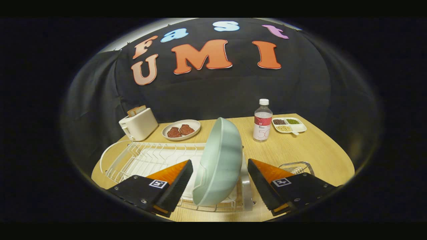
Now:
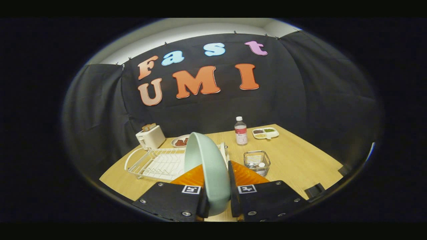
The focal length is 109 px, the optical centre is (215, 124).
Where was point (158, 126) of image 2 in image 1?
[148, 109]
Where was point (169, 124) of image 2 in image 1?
[163, 106]
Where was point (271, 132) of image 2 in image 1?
[296, 124]
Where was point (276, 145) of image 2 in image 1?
[304, 144]
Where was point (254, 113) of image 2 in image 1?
[274, 97]
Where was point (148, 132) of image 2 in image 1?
[132, 118]
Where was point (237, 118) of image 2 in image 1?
[261, 101]
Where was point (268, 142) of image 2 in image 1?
[294, 139]
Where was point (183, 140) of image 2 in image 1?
[179, 127]
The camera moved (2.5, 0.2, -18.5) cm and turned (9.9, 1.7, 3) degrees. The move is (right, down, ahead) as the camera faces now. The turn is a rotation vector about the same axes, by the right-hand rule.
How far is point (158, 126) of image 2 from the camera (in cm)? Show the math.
Same point in image 1: (148, 109)
Lens distortion: too large to triangulate
Depth ≈ 72.6 cm
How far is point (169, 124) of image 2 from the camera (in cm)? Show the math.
Same point in image 1: (163, 106)
Lens distortion: too large to triangulate
Depth ≈ 84.2 cm
